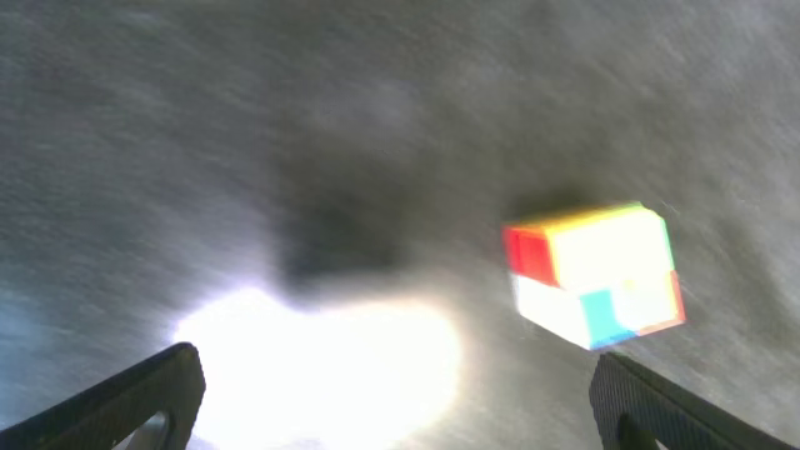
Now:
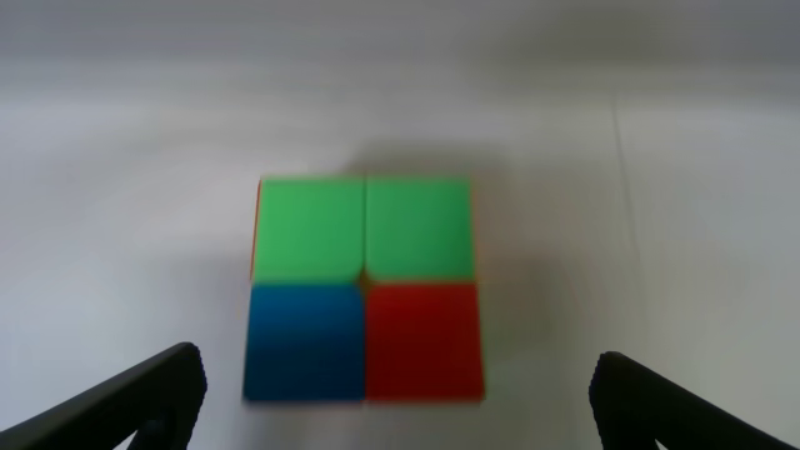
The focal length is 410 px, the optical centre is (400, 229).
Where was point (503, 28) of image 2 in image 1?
out of view
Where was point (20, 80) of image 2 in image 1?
out of view
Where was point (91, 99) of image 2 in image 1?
out of view
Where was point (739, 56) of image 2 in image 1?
out of view
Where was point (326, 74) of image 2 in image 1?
out of view
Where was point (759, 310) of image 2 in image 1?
out of view
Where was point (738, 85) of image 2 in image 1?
out of view
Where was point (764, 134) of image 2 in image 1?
out of view
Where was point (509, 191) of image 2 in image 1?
out of view
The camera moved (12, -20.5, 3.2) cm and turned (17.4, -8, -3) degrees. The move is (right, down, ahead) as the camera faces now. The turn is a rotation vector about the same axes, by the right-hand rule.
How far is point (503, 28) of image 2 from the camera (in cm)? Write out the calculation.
Same point in image 1: out of view, so can't triangulate
Depth: about 19.8 cm
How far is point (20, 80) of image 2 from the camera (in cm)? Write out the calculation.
Same point in image 1: out of view, so can't triangulate
Depth: about 17.9 cm
